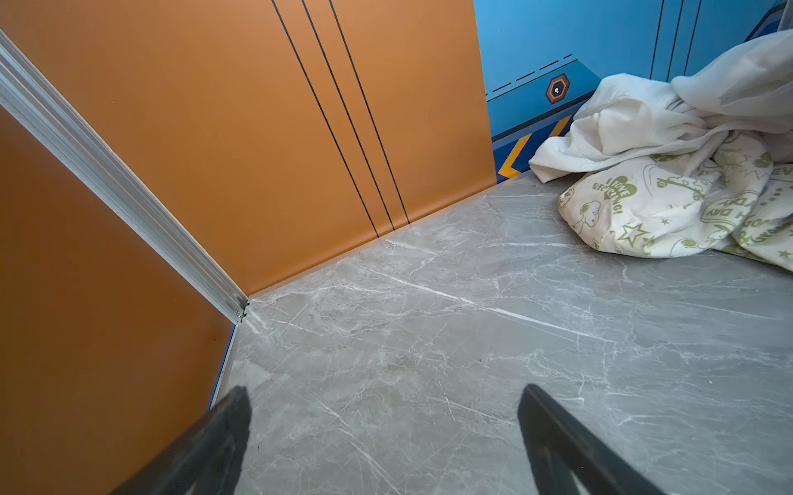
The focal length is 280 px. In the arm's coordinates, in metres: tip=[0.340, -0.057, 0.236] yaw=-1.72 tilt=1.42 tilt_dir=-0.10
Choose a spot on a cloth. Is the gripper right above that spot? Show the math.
Cloth: pixel (687, 145)
Spot straight below the gripper: below the image
Error right in the image ≈ 0.323 m
Error up in the image ≈ 0.262 m
Image right, in the arm's axes = (cos(yaw), sin(yaw)) = (cos(-1.72), sin(-1.72)) = (-0.149, -0.989)
Image up, in the arm's axes = (-sin(yaw), cos(yaw)) = (0.989, -0.149)
Move = error right × image right + error up × image up = 0.323 × (-0.149, -0.989) + 0.262 × (0.989, -0.149) = (0.211, -0.358) m
Target = tip + move = (0.340, -0.057) + (0.211, -0.358) = (0.551, -0.415) m
Distance to move = √(0.211² + (-0.358)²) = 0.416 m
Lined up (within 0.02 m)? 0.416 ≥ 0.02, so no
